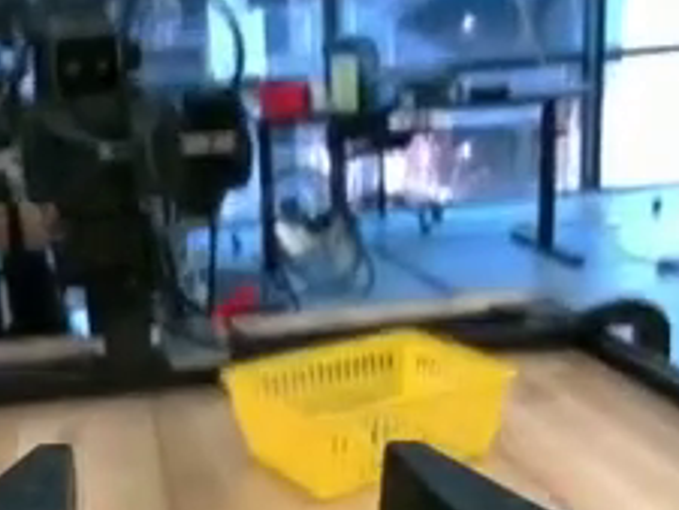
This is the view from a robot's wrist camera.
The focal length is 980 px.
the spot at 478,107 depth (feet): 14
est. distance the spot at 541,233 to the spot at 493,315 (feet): 11
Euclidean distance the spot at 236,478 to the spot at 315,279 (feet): 10
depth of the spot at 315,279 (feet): 12
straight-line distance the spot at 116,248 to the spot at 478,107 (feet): 12
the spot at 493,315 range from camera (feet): 3
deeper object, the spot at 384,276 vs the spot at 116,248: spot at 384,276
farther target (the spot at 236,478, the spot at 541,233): spot at 541,233
